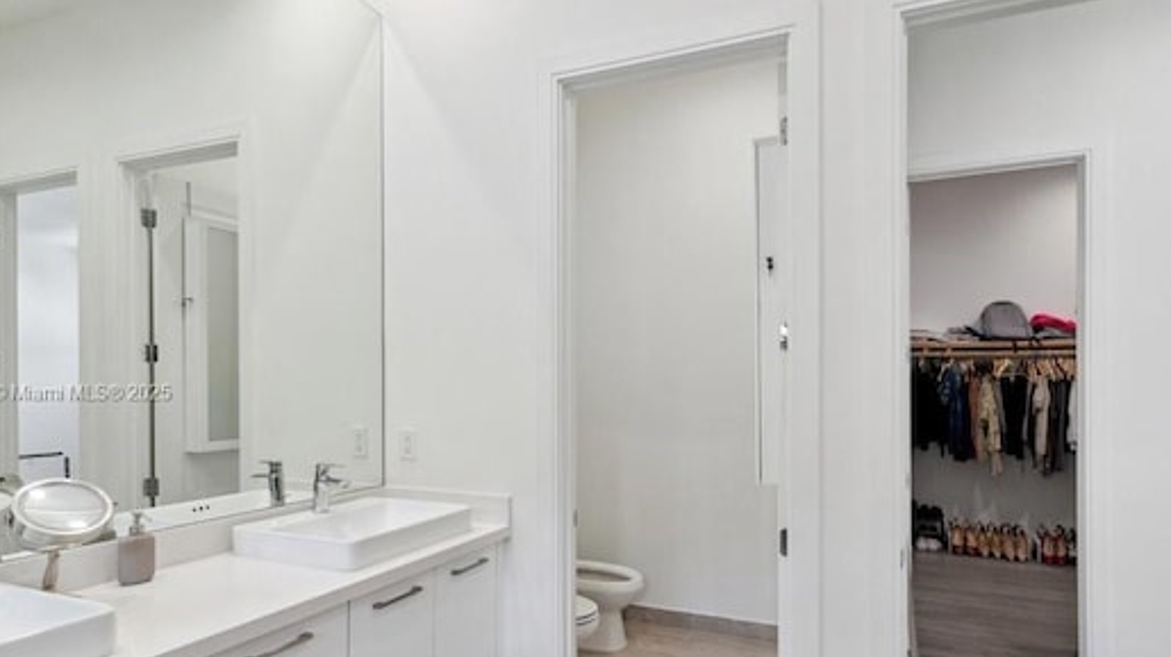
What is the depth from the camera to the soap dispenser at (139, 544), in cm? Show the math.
Edge pixels: (135, 511), (135, 585)
Physical span across the line of sight: about 17.3 cm
Span in the image = 585 - 511 = 74 px
Focal length: about 680 px
Depth = focal length * physical span / span in the image = 680 * 17.3 / 74 = 159.0 cm
